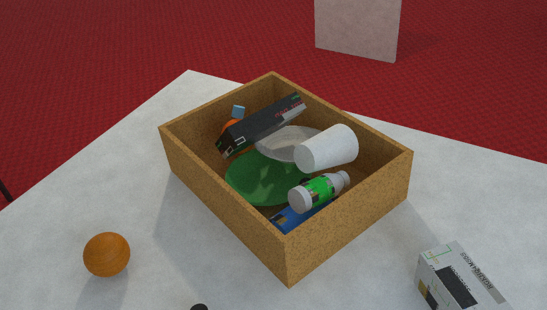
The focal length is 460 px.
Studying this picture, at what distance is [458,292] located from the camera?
0.636 m

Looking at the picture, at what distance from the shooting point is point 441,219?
0.837 meters

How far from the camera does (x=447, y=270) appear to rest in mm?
664

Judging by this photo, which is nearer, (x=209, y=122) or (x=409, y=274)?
(x=409, y=274)

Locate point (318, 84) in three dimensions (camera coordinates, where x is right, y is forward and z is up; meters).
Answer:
(0.287, 2.914, 0.448)

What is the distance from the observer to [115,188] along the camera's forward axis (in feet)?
3.188

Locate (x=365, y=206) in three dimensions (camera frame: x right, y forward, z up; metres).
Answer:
(0.159, 0.787, -0.090)

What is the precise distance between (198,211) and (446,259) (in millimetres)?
464

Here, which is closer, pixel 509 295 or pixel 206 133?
pixel 509 295

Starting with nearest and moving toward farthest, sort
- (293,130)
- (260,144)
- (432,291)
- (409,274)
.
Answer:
(432,291)
(409,274)
(260,144)
(293,130)

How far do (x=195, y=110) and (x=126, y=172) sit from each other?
215 millimetres

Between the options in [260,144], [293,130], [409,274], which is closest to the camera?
[409,274]

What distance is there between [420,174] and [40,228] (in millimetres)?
768

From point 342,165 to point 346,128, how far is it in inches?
6.24

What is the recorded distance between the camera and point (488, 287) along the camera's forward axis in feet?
2.096

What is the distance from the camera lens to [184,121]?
0.946 metres

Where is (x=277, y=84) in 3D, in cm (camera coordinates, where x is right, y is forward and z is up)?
(0.8, 104.3, 16.2)

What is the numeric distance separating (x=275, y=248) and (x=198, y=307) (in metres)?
0.145

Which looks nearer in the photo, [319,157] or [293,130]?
[319,157]

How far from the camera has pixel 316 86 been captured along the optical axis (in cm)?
290.5

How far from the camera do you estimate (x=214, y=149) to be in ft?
3.406

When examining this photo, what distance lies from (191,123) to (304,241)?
390 millimetres

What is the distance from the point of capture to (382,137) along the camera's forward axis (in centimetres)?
84.0
